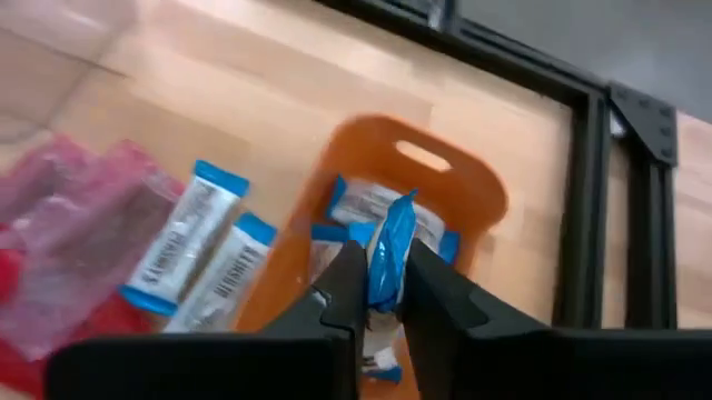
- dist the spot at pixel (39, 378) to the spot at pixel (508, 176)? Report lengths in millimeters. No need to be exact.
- Around 308 mm
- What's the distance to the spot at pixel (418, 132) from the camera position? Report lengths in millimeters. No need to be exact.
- Around 202 mm
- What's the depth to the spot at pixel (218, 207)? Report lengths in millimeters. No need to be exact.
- Around 215 mm
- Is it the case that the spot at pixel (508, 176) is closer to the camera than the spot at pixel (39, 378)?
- No
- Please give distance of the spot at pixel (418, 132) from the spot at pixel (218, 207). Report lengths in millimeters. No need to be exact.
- Around 124 mm
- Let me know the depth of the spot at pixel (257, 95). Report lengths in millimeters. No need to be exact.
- Around 259 mm
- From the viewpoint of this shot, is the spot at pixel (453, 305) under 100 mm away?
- Yes
